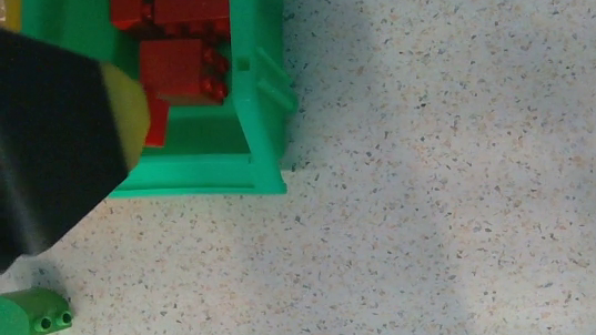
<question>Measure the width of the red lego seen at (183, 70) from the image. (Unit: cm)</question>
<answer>4.7</answer>
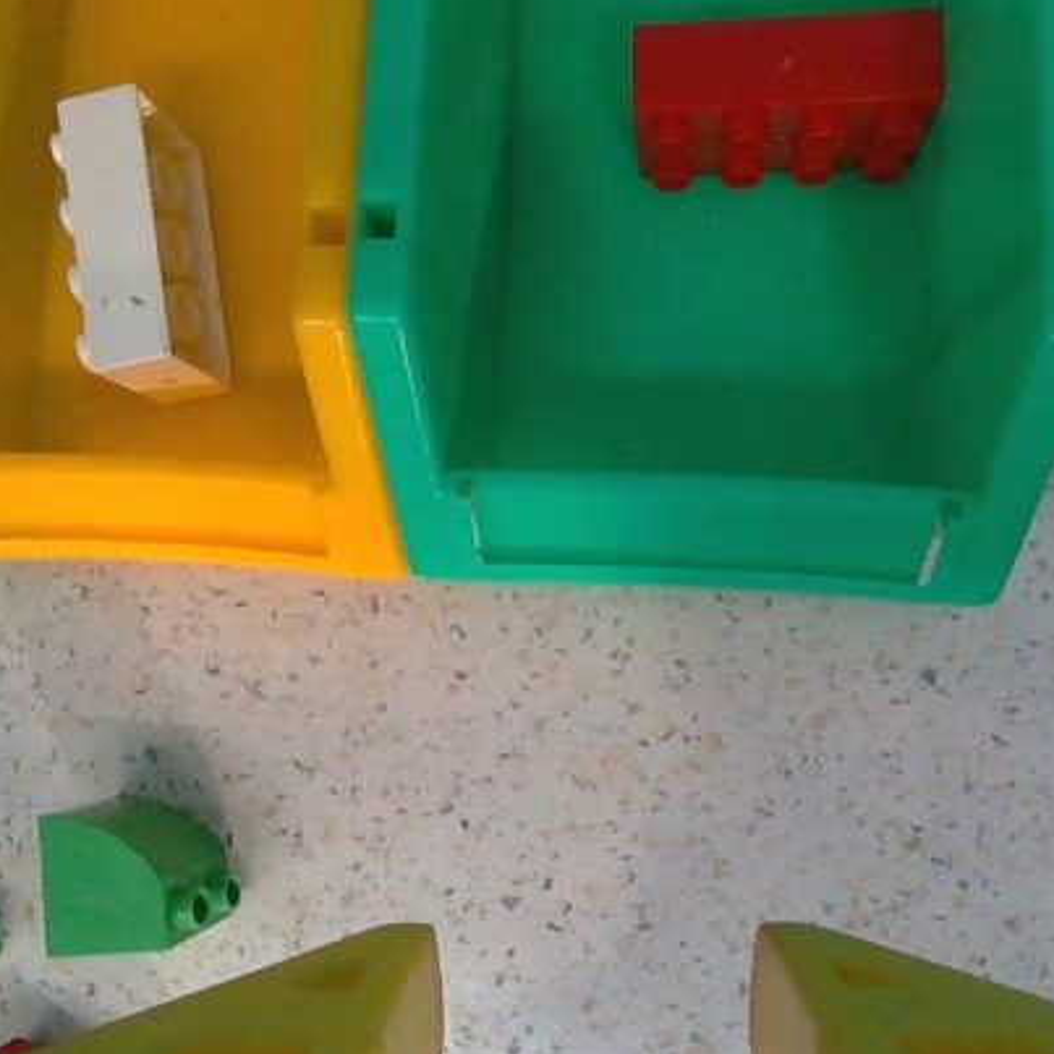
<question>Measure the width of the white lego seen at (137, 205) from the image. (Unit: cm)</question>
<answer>3.1</answer>
